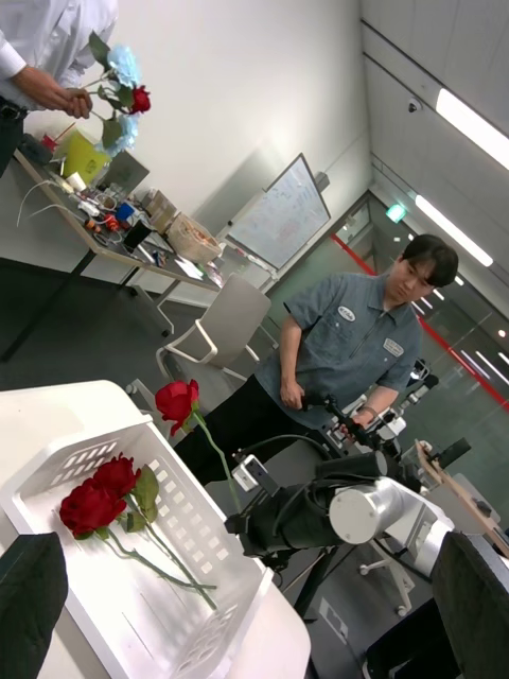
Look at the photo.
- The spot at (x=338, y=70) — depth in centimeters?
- about 347 cm
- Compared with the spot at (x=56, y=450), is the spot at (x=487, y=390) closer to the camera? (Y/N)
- N
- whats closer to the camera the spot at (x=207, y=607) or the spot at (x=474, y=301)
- the spot at (x=207, y=607)
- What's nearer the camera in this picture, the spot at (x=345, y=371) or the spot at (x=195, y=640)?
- the spot at (x=195, y=640)
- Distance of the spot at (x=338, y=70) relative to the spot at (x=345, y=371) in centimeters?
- about 307 cm
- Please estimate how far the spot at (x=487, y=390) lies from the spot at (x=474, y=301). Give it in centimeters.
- about 117 cm
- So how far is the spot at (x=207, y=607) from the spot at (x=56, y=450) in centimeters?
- about 38 cm
